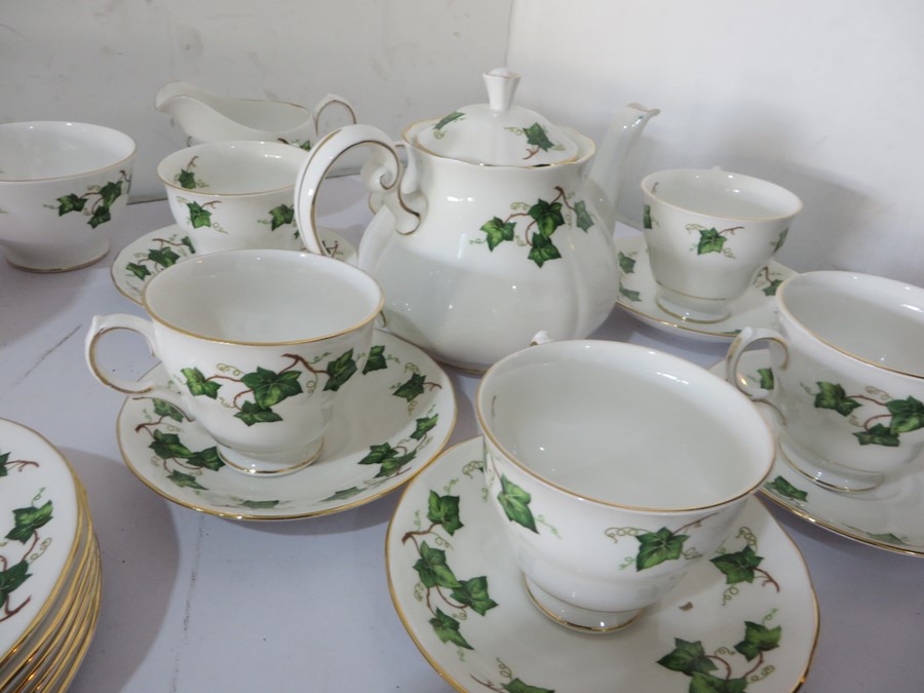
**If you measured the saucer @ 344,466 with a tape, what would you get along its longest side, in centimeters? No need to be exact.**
16 centimeters

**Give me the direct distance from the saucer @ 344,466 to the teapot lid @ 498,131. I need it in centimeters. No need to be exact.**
19 centimeters

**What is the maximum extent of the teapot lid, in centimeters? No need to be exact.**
8 centimeters

